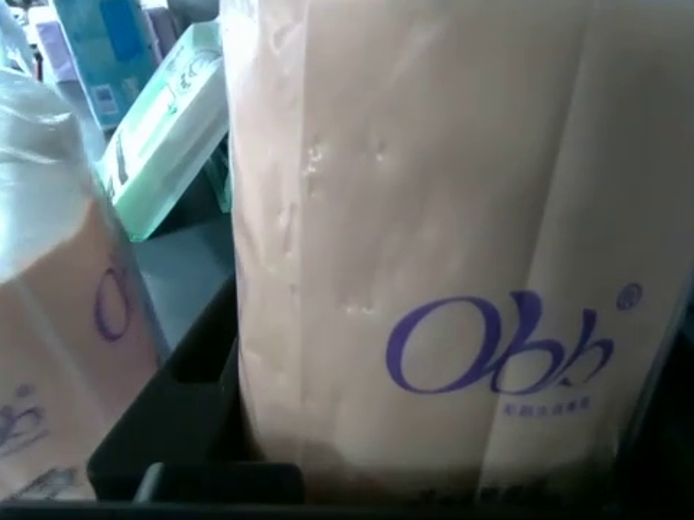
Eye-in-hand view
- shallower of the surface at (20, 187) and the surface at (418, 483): The surface at (418, 483)
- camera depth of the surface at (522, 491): 7.0 cm
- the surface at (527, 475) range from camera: 6.9 cm
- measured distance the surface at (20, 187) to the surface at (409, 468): 12.9 cm
